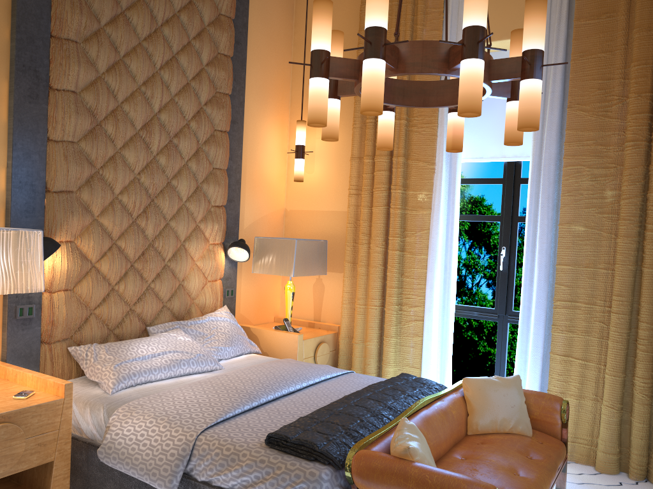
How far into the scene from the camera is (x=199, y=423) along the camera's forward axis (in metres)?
2.69

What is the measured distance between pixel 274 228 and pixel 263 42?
5.30ft

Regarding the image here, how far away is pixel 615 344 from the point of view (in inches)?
144

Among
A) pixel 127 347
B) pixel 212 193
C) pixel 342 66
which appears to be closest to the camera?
pixel 342 66

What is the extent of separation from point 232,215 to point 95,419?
208 cm

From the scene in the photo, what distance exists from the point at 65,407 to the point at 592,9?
400cm

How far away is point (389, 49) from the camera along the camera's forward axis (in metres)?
2.23

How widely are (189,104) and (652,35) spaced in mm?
3087

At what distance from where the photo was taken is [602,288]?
3.77 metres

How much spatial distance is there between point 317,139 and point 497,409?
291 centimetres

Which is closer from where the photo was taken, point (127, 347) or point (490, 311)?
point (127, 347)

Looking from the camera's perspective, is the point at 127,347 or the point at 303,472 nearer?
the point at 303,472

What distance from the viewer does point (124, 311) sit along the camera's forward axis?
371 centimetres

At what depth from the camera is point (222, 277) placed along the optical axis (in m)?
4.55

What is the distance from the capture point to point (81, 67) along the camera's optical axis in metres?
3.32

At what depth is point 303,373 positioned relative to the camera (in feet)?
11.6

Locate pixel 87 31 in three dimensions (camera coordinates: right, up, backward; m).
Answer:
(-1.42, 1.34, -3.36)

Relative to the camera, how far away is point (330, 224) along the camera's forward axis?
199 inches

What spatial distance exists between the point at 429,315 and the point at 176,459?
7.85 ft

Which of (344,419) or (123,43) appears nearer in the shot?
(344,419)

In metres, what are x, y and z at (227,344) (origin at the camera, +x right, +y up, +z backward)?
(-0.71, -0.64, -4.06)

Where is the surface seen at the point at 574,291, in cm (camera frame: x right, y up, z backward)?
(169, -24, -387)

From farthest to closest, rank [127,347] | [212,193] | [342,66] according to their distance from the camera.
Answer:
[212,193]
[127,347]
[342,66]
